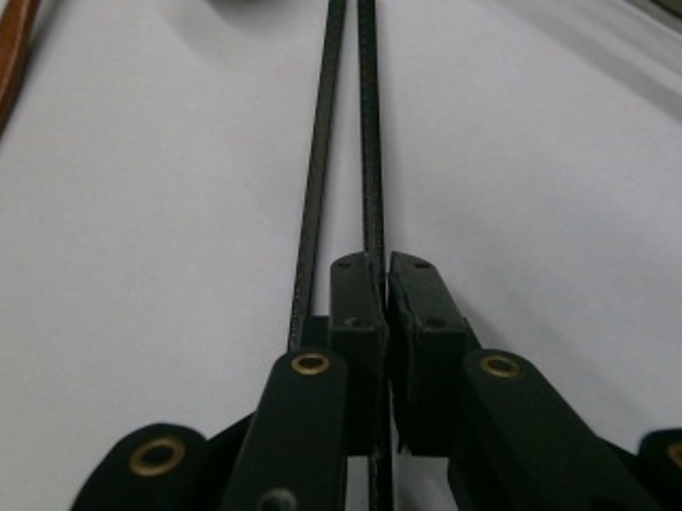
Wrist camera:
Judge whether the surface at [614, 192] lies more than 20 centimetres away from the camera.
no
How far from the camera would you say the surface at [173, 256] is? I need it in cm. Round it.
13
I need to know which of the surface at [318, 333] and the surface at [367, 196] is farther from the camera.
surface at [367, 196]
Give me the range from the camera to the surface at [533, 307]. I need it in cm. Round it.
11
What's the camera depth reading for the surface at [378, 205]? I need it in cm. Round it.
13
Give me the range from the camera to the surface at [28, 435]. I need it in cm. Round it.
11
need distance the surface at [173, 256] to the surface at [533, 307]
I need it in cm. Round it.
9
